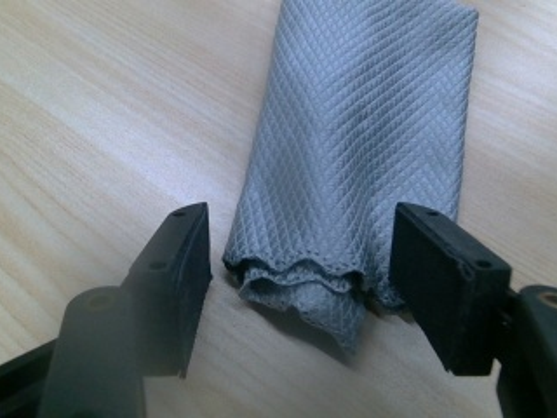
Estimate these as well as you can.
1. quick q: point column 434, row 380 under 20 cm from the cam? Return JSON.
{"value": true}
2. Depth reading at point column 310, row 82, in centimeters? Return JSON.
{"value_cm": 12}
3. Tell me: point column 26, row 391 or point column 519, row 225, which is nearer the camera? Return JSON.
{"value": "point column 26, row 391"}
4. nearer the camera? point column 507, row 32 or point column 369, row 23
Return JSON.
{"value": "point column 369, row 23"}
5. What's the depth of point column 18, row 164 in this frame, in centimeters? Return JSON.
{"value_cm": 12}
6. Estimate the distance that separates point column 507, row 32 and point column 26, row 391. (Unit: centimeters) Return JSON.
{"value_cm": 21}
